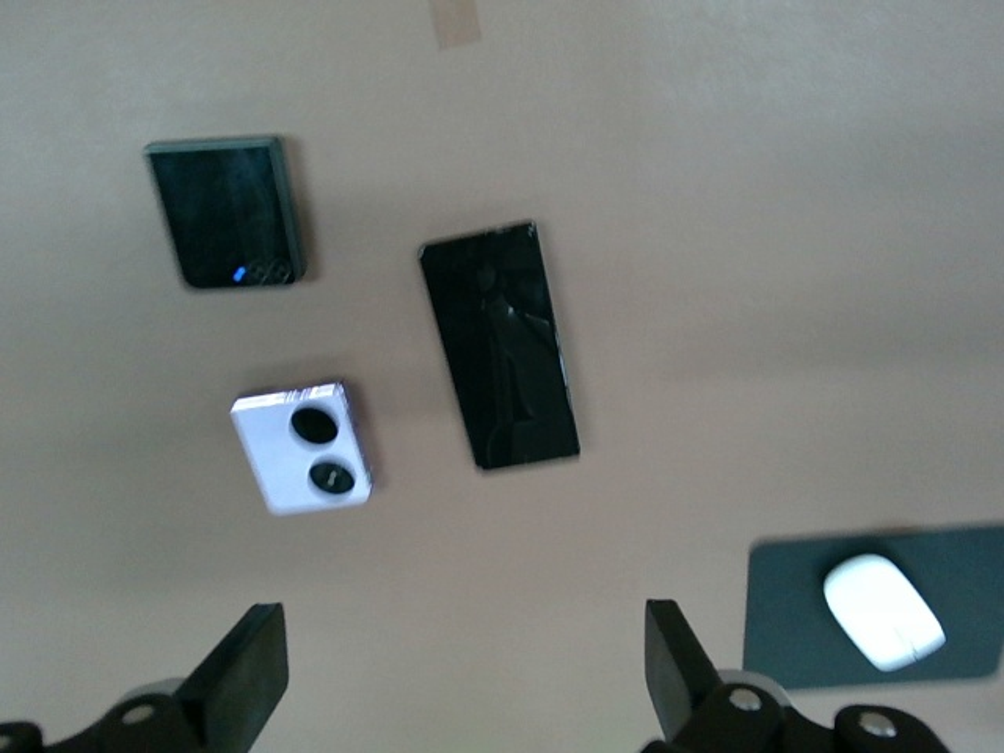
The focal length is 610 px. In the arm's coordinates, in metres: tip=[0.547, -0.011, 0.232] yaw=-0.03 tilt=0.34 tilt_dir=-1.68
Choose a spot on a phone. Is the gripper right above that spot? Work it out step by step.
Phone: pixel (487, 281)
Where the gripper would land: (499, 328)
Error right in the picture ≈ -0.006 m
Error up in the picture ≈ 0.029 m
Picture right, in the arm's axes = (cos(yaw), sin(yaw)) = (cos(-0.03), sin(-0.03)) = (1.000, -0.030)
Picture up, in the arm's axes = (-sin(yaw), cos(yaw)) = (0.030, 1.000)
Move = error right * picture right + error up * picture up = -0.006 * (1.000, -0.030) + 0.029 * (0.030, 1.000) = (-0.005, 0.029) m
Goal = tip + move = (0.547, -0.011) + (-0.005, 0.029) = (0.542, 0.018) m
Length of the move = sqrt((-0.005)^2 + 0.029^2) = 0.029 m
Lined up (within 0.02 m)? 0.029 >= 0.02, so no
